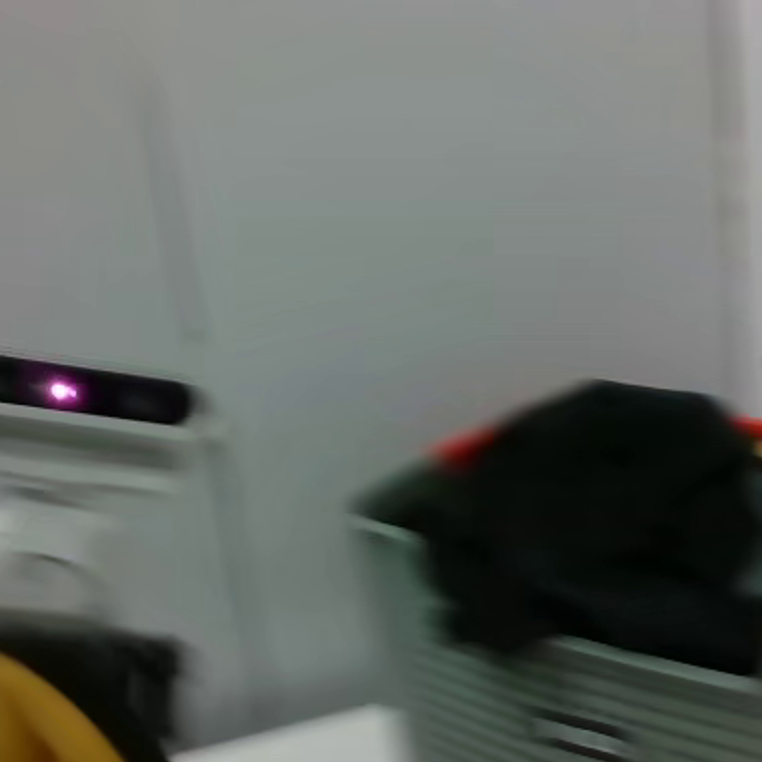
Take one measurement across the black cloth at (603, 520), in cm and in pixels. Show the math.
True size ≈ 18.6 cm
Edge pixels: (427, 504), (755, 535)
Apparent size = sqrt((755 - 427)^2 + (535 - 504)^2) = 329 px
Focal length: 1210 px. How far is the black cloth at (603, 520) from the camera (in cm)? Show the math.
Depth = focal length * true size / apparent size = 1210 * 18.6 / 329 = 68.4 cm
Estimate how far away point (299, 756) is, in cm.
86.4
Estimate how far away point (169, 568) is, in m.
0.866
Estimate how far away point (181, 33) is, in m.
0.763
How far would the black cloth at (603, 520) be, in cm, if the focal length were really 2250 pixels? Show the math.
Depth = focal length * true size / apparent size = 2250 * 18.6 / 329 = 127.2 cm
